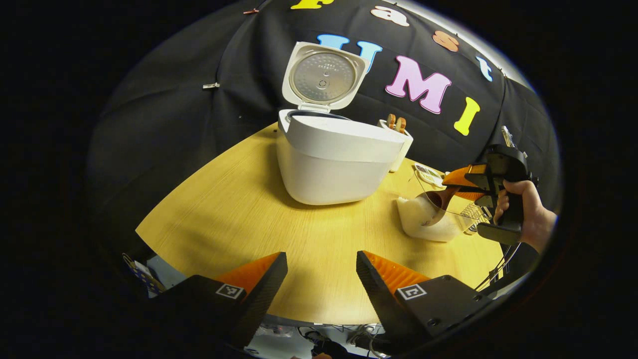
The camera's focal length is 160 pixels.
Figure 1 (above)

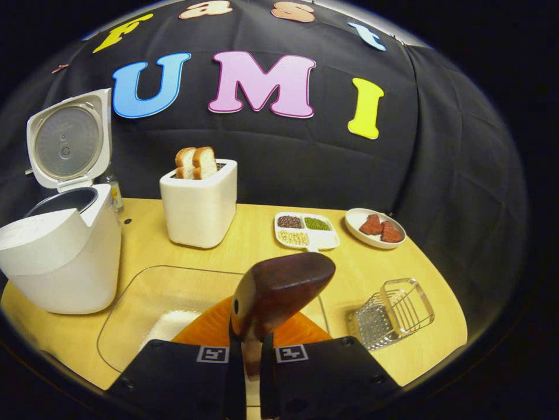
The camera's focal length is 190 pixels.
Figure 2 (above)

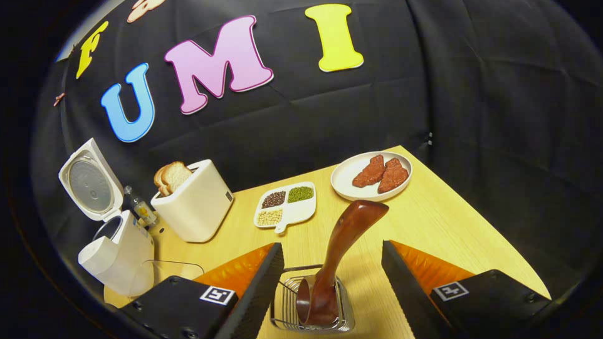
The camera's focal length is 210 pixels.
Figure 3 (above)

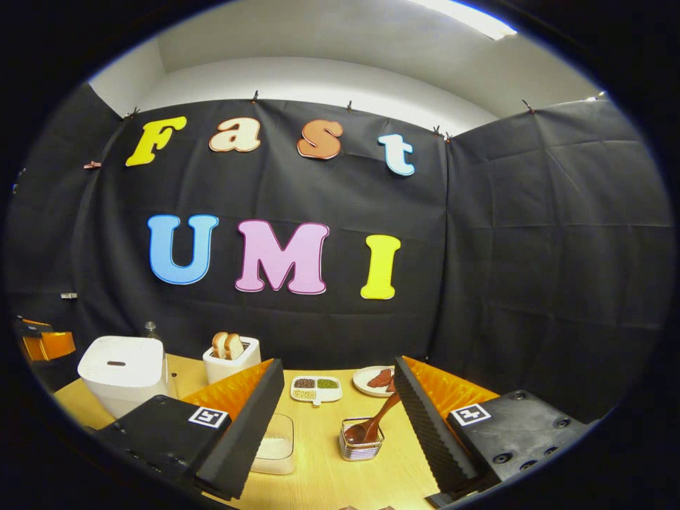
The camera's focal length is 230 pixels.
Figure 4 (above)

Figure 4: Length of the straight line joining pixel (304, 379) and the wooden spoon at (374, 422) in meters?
0.389 m.
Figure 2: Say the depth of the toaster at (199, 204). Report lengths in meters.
0.316 m.
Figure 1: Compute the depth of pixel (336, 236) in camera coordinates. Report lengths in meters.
0.290 m.
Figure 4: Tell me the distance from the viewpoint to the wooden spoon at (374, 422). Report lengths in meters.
0.341 m.
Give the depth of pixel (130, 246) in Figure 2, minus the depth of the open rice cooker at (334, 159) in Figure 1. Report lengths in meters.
0.081 m.
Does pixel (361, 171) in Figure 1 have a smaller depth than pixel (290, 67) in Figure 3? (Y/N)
Y.
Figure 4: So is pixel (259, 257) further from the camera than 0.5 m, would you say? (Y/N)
Y.
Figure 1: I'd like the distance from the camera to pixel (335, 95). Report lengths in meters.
0.431 m.
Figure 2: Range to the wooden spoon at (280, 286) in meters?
0.057 m.
